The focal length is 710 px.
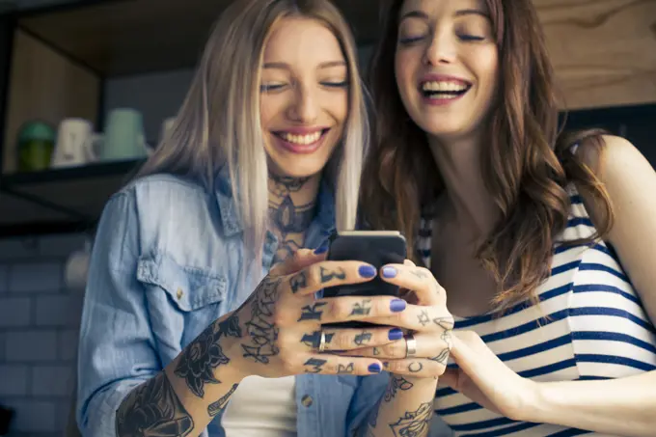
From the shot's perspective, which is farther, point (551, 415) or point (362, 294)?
point (551, 415)

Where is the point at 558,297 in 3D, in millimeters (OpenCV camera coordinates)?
(350, 120, 1073)

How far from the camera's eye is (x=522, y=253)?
3.60 ft

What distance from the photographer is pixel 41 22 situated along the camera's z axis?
1.92 metres

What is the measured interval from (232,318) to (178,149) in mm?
466

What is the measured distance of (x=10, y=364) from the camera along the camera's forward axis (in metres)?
2.15

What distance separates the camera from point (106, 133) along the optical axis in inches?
70.8

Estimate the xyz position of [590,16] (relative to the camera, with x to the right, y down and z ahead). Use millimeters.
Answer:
(537, -412, 1441)

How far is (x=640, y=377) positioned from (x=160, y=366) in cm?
70

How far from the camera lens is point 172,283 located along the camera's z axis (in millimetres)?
1071

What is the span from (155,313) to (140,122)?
2.96ft

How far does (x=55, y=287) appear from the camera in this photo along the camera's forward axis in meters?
2.13

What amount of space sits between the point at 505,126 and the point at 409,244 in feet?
0.85

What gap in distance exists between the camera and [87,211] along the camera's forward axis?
204 centimetres

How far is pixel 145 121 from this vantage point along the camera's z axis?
2.10m

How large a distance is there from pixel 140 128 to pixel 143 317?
35.6 inches

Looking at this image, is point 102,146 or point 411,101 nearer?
point 411,101

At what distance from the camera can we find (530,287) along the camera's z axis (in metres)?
1.07

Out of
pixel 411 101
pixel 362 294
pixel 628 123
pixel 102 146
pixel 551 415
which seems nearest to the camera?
pixel 362 294

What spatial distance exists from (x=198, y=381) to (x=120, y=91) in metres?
1.48

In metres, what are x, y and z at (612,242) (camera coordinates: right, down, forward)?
(0.43, 0.04, 1.08)

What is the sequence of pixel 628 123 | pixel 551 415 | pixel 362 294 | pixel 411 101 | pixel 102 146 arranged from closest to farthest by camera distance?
pixel 362 294, pixel 551 415, pixel 411 101, pixel 628 123, pixel 102 146

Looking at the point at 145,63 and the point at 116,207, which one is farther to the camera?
the point at 145,63
